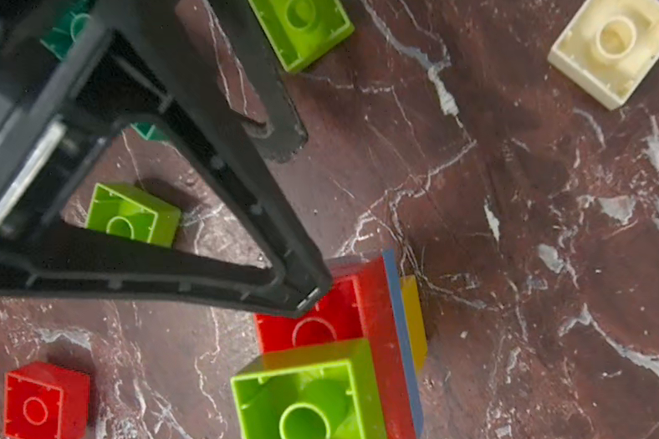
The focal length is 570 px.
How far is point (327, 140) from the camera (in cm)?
24.6
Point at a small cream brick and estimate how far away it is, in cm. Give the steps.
Position in the image: (621, 29)
Edge pixels: (579, 11), (651, 68)
Apparent size = √((651 − 579)² + (68 − 11)²) = 92 px
Physical size ≈ 3.1 cm
Depth = focal length × physical size ÷ apparent size = 570 × 3.1 ÷ 92 = 19.2 cm
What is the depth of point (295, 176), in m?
0.251
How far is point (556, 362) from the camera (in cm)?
24.2
